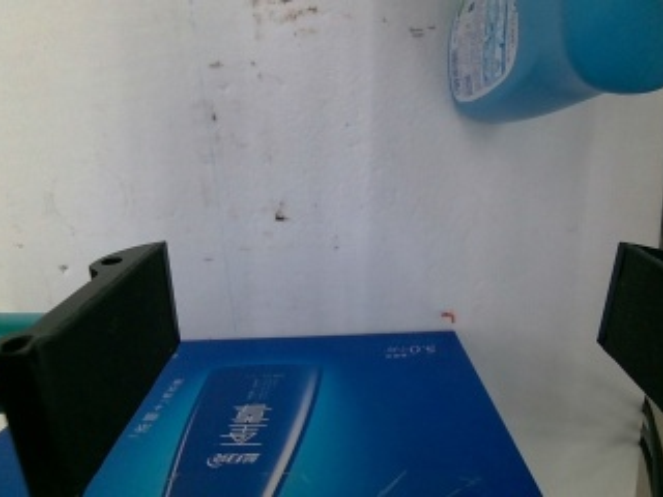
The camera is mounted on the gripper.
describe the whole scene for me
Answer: two gripper fingers are open on either side of the view, over a scuffed white surface. a shiny box with a picture of a can and some asian characters printed on it sits at the bottom, between the fingers. a plastic container with a label is partly visible at the top right.
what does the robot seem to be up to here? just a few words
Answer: probably reaching for a box
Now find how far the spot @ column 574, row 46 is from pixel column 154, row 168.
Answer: 25.3 centimeters
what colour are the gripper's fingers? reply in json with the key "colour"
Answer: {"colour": "black"}
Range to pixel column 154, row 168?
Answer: 29.8 centimeters
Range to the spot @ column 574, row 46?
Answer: 12.8 centimeters
